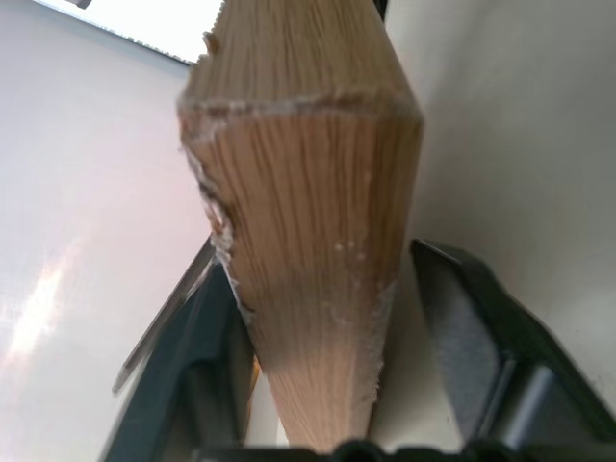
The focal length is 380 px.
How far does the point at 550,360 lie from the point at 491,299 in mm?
14

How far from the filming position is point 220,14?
0.229 feet

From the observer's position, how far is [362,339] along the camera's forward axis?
0.233 feet

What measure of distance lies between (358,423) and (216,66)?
10.3 cm

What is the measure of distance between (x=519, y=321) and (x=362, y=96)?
0.164ft

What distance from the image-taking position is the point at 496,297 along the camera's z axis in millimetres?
72

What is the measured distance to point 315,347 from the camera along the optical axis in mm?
77

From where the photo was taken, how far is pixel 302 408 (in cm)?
10.1

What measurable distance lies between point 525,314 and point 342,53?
5.8cm

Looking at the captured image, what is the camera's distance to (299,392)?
91 millimetres

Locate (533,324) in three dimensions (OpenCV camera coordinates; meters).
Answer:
(0.042, 0.017, 0.070)

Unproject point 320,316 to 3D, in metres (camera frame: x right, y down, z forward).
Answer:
(0.002, 0.015, 0.070)

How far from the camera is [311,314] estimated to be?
0.229 feet

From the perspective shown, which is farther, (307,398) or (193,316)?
(307,398)

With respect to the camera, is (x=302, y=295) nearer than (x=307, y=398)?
Yes

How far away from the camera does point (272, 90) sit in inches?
2.22

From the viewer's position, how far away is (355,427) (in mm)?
115

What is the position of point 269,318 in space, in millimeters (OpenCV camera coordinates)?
(-7, 16, 71)

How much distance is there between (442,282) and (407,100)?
0.041 meters

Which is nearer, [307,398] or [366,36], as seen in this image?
[366,36]

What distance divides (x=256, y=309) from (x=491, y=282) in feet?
0.154
